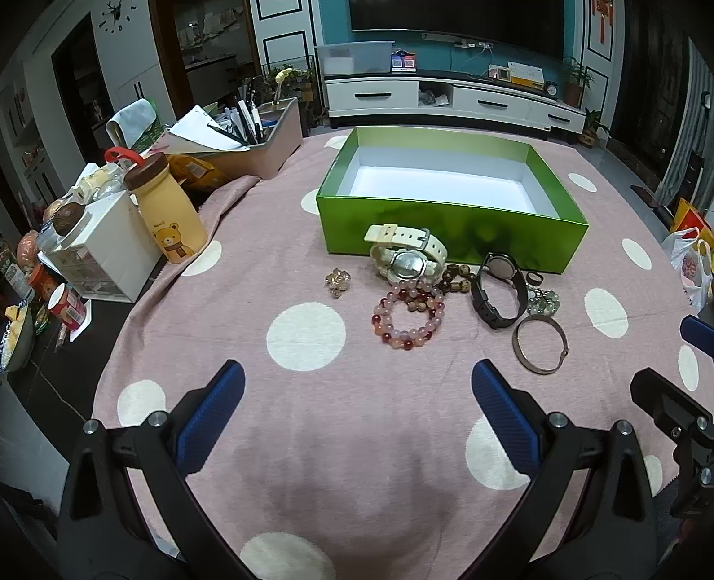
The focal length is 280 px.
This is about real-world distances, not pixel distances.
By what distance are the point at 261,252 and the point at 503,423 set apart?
29.9cm

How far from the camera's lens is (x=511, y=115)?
1.45m

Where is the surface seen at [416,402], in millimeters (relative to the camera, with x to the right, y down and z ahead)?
(46, 86, 196)

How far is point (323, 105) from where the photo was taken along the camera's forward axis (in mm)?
1572

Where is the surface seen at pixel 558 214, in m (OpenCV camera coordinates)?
(0.243, -0.089, 0.257)

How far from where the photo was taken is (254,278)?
11.29 inches

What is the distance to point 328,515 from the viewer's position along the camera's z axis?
5.71 inches

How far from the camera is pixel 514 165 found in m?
0.35

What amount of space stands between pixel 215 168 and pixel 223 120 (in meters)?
0.12

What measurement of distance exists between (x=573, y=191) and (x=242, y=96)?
64.0 cm

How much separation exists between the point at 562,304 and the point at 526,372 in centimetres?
9.8

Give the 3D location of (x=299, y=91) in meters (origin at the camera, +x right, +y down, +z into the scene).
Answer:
(-0.397, -1.356, 1.503)

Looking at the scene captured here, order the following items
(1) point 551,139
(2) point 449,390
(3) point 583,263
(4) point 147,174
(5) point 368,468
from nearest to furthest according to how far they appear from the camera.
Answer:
(5) point 368,468 → (2) point 449,390 → (4) point 147,174 → (3) point 583,263 → (1) point 551,139

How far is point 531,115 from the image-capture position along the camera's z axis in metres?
1.41

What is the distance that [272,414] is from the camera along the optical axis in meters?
0.20

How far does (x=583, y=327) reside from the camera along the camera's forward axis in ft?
0.70

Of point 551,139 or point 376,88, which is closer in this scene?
point 376,88

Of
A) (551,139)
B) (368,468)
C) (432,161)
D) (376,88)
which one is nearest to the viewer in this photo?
(368,468)

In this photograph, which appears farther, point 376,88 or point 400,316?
point 376,88

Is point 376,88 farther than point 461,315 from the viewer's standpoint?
Yes

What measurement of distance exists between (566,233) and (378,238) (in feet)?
0.62

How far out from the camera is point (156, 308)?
10.56 inches

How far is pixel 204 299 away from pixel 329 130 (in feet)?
5.84
